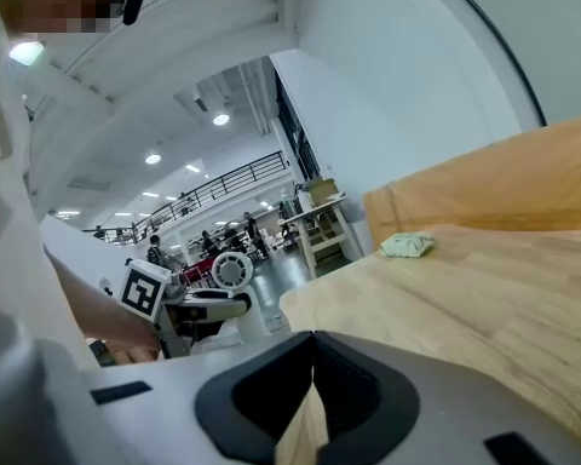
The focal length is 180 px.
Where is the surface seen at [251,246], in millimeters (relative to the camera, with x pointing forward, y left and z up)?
(5249, 1137, -393)

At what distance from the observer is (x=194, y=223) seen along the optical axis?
221.14 inches

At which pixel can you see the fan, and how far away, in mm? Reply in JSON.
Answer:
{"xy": [231, 271], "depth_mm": 271}

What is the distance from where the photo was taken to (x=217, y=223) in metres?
5.653

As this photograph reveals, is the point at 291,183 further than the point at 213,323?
Yes

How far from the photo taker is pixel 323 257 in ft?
8.641

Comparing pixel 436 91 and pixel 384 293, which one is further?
pixel 436 91

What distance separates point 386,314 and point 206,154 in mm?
6666

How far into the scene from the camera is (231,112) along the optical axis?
528.3 cm

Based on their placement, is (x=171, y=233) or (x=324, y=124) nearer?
(x=324, y=124)

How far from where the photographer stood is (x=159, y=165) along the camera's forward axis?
5389mm

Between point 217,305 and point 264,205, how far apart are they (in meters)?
5.671

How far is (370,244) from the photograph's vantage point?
57.63 inches

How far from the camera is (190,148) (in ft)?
17.874

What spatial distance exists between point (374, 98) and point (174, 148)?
21.247 feet

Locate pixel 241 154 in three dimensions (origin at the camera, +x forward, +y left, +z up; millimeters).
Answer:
(5781, 1633, 2549)

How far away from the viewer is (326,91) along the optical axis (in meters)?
1.430

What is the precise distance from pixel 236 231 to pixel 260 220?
770mm
